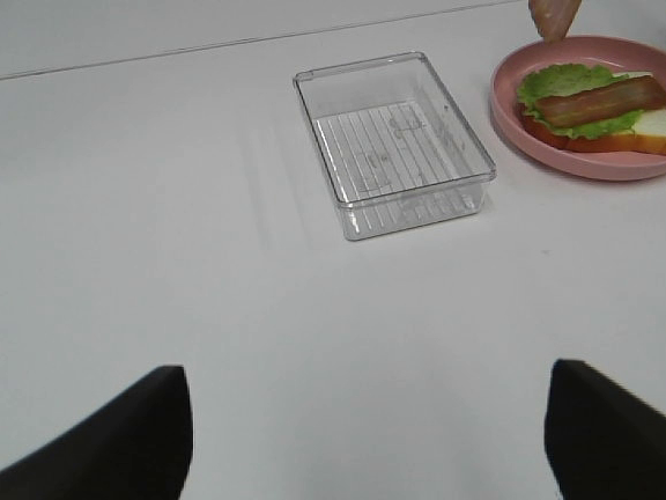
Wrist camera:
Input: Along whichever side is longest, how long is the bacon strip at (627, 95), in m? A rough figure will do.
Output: 0.12 metres.
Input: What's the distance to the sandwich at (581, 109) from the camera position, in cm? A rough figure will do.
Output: 53 centimetres.
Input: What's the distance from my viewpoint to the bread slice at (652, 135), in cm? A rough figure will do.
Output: 52 centimetres.
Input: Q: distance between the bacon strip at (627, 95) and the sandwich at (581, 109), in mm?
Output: 48 millimetres.
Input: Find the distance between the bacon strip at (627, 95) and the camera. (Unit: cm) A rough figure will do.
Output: 54 centimetres.
